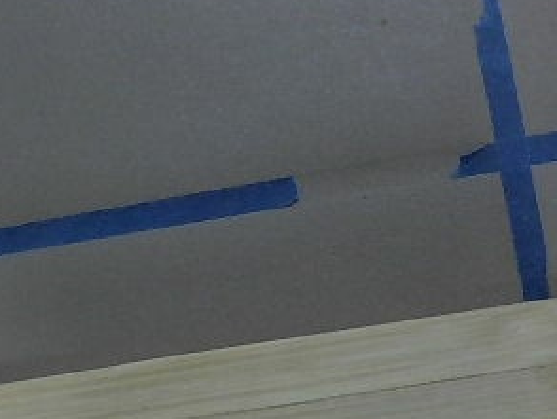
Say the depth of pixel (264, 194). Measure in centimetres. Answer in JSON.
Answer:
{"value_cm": 30.2}
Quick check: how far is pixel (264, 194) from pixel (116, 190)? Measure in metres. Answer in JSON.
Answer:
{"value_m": 0.052}
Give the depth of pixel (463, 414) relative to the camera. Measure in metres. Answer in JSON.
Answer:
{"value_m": 0.277}
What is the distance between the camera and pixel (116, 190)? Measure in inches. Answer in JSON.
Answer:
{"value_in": 12.0}
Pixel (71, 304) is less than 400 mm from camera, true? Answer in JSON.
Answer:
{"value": true}
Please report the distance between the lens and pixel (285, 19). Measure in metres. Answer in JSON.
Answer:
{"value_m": 0.308}
